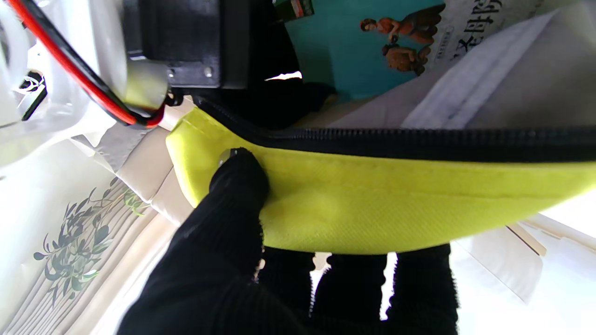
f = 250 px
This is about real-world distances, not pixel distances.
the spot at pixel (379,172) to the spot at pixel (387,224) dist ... 0.021 meters
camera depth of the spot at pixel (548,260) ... 0.463 meters
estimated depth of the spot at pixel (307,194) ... 0.107 meters
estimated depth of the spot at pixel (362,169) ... 0.096 meters
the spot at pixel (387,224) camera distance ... 0.098 meters
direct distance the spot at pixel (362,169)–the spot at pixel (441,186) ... 0.027 meters
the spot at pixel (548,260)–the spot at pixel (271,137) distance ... 0.636 meters
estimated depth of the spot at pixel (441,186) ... 0.087 meters
